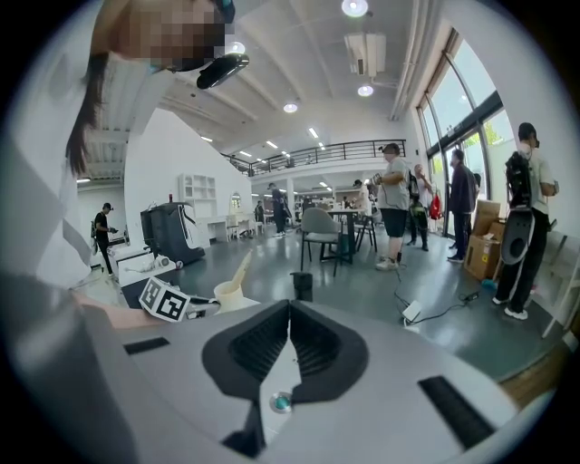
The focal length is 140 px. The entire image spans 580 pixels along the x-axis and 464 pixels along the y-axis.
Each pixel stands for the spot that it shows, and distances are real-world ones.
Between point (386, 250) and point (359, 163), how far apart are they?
4.330m

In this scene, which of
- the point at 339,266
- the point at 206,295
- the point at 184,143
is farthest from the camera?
the point at 184,143

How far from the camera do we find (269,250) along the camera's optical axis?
274.5cm

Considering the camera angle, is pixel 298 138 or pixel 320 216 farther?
pixel 298 138

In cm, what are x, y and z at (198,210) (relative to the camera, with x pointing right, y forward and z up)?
(-246.8, 309.7, 57.7)

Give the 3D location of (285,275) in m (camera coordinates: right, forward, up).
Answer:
(-0.103, 1.666, -0.529)

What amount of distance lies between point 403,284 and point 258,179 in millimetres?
7242

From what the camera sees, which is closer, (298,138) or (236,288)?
(236,288)

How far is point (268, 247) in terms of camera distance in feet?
9.560

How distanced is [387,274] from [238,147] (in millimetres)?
9244

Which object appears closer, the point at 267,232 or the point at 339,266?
the point at 339,266

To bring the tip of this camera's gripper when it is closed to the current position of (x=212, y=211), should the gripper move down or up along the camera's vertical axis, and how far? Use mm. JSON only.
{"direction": "up", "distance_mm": 669}

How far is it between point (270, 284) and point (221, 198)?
351.2 cm

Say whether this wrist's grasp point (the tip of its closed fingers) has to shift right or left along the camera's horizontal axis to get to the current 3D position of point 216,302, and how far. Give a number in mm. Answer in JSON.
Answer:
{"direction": "left", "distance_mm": 218}

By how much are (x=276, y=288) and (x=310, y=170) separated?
5.693 meters

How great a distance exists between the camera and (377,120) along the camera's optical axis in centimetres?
441.8

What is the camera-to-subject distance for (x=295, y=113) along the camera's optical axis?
18.146 feet

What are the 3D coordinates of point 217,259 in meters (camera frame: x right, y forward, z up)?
(-1.340, 2.228, -0.476)

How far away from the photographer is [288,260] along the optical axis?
214.9 cm

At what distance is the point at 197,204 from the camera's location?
306.5 centimetres

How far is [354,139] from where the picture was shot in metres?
5.047

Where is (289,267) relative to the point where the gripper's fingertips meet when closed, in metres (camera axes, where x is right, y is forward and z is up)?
(-0.045, 1.765, -0.435)

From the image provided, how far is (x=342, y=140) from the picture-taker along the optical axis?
526.3cm

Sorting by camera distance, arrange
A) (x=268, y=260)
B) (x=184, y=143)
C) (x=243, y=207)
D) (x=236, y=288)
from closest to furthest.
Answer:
(x=236, y=288), (x=268, y=260), (x=184, y=143), (x=243, y=207)

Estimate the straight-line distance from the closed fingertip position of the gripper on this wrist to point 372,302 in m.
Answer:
1.279

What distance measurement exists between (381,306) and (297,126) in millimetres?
7701

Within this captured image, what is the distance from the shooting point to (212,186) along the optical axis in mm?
3448
